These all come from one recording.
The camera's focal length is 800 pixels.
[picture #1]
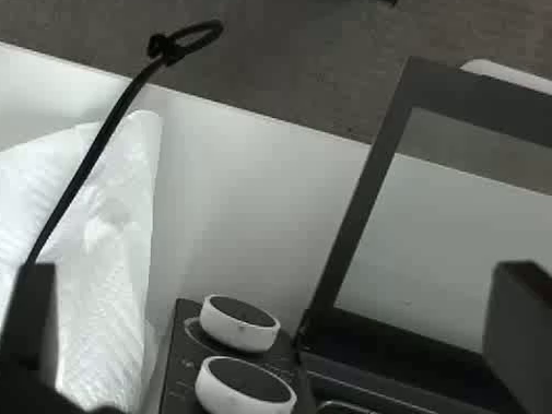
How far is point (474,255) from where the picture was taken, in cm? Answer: 48.8 centimeters
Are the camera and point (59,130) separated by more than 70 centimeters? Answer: No
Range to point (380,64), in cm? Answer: 126.2 centimeters
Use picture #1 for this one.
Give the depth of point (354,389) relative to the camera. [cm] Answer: 45.1 centimeters
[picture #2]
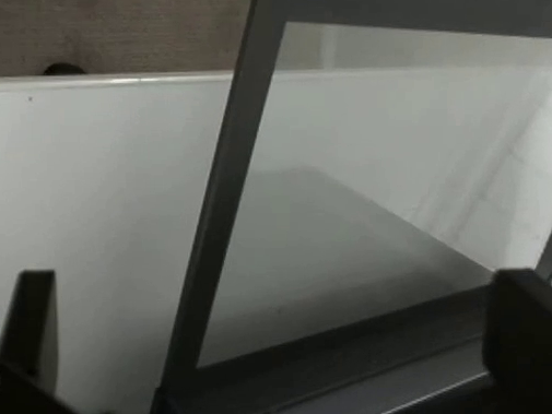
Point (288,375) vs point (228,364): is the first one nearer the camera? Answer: No
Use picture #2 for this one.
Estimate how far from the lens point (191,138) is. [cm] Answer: 30.2 centimeters
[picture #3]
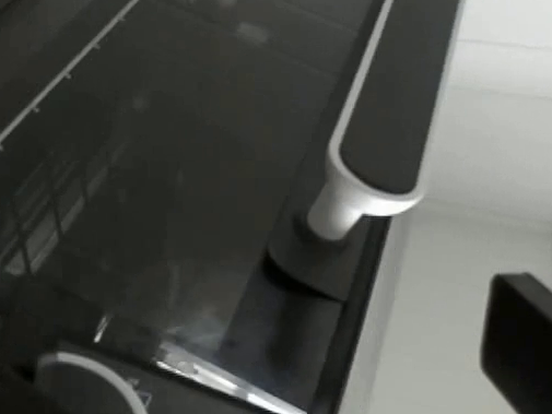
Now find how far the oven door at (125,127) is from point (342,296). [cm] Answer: 9.8 centimeters
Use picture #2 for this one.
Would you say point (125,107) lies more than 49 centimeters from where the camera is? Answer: No
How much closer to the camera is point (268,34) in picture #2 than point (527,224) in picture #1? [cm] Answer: 25.6 centimeters
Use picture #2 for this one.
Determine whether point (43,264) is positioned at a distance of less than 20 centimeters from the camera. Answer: No
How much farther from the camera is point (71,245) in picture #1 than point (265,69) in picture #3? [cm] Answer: 17.2 centimeters
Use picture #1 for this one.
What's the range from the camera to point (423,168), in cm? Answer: 46.1 centimeters
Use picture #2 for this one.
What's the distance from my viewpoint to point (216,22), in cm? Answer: 127.2 centimeters
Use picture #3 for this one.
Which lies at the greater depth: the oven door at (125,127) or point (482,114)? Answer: Point (482,114)
